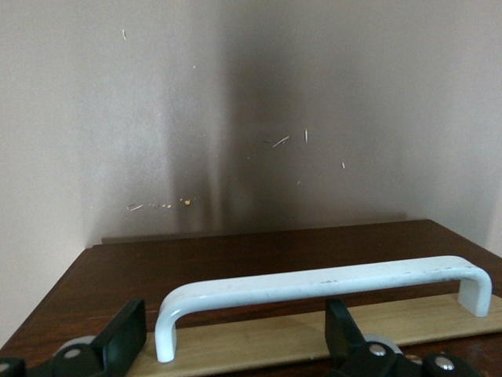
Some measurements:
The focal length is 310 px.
- fingertips—the white handle distance?
- About 4.4 cm.
